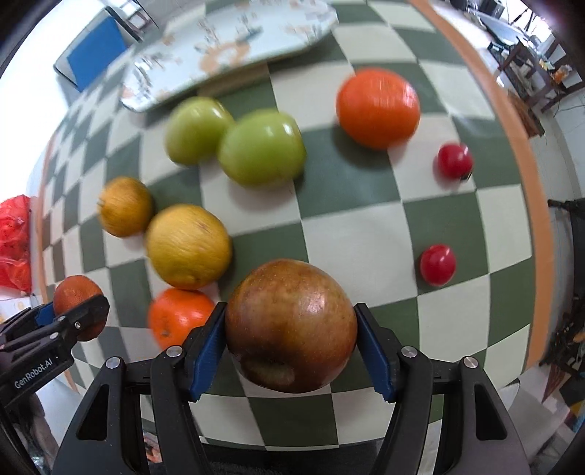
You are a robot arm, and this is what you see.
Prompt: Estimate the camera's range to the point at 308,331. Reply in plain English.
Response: It's roughly 7.8 cm from the lens.

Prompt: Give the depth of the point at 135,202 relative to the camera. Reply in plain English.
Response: The depth is 15.3 cm.

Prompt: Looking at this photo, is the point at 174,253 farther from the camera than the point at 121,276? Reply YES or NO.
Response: NO

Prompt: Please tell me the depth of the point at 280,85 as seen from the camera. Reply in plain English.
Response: The point at 280,85 sits about 16.8 cm away.

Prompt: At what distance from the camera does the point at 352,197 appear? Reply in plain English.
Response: Close to 15.7 cm.

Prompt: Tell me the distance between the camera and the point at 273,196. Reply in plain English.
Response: About 16.7 cm.

